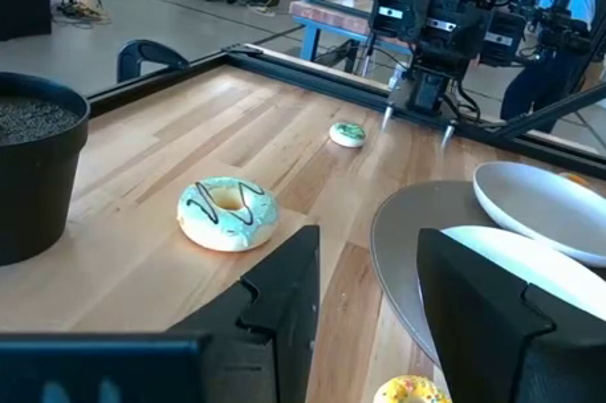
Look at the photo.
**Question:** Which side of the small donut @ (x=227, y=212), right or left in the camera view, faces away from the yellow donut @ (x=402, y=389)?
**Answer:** left

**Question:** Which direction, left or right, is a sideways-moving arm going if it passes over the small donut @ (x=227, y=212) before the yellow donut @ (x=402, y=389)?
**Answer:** right

